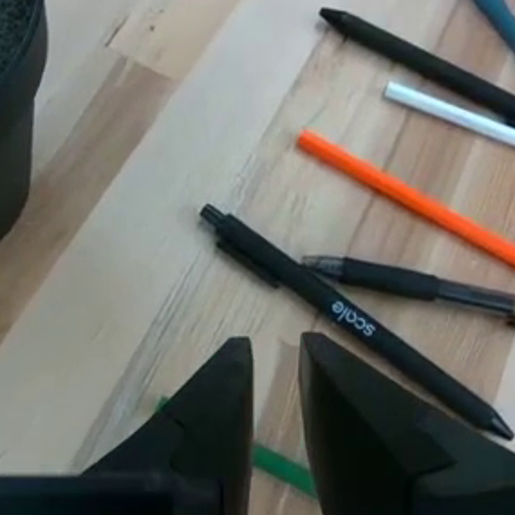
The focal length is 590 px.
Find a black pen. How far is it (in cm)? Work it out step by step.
Location: (243, 244)
Endpoints: (200, 214), (512, 434)
Span in pixels = sqrt((512 - 200)^2 + (434 - 214)^2) = 382 px
Real span ≈ 14.6 cm
Distance from the camera = focal length * real span / span in pixels = 590 * 14.6 / 382 = 22.5 cm
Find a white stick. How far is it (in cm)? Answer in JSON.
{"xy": [400, 93], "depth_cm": 27.5}
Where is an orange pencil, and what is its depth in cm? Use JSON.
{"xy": [327, 152], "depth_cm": 25.7}
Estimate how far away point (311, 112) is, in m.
0.270
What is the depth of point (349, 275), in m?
0.233
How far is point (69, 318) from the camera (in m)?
0.220
